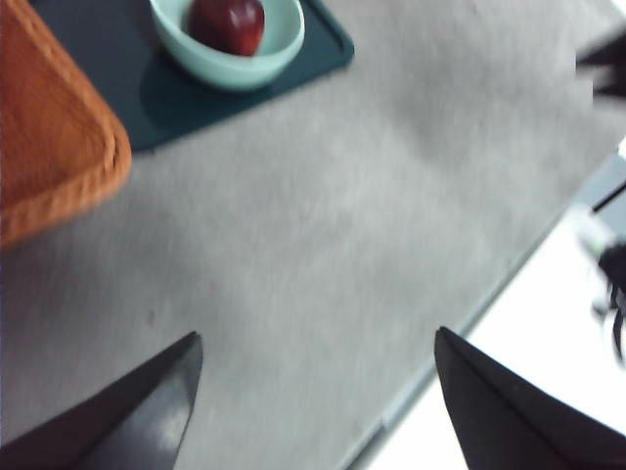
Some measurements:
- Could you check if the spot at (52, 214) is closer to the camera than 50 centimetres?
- Yes
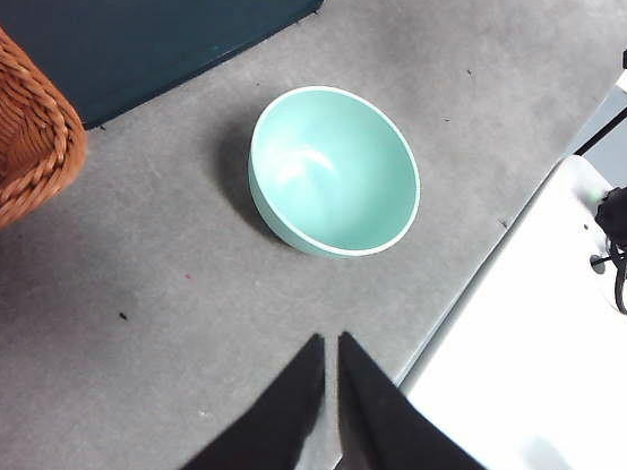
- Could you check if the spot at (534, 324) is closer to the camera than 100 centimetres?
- Yes
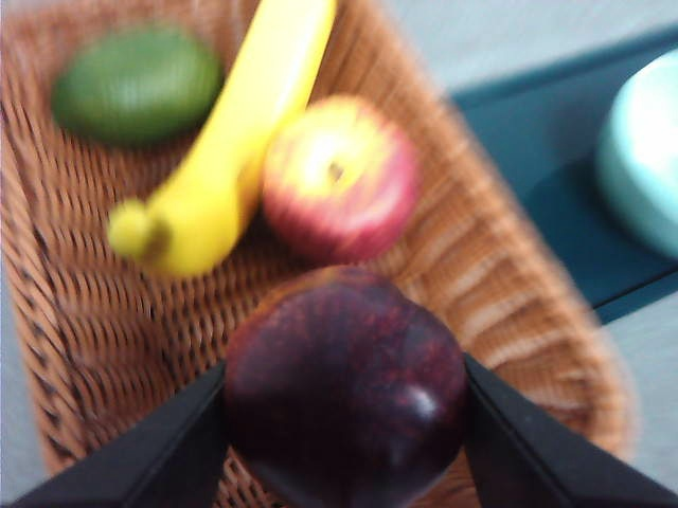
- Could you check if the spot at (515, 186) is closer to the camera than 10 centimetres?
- No
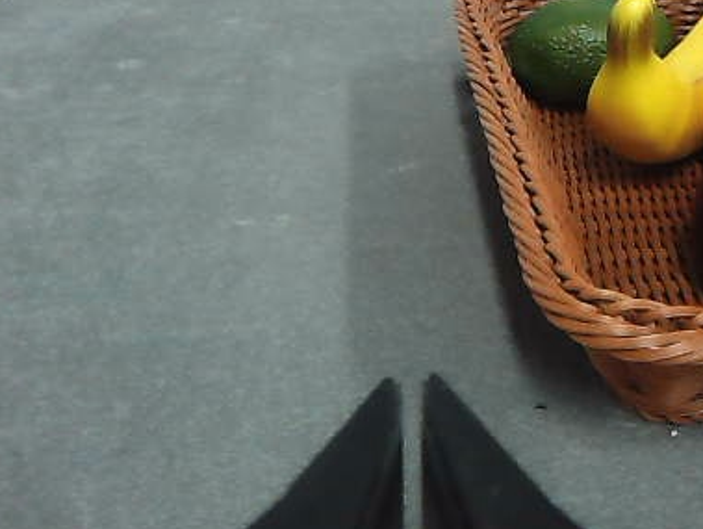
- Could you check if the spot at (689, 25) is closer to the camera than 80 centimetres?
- Yes
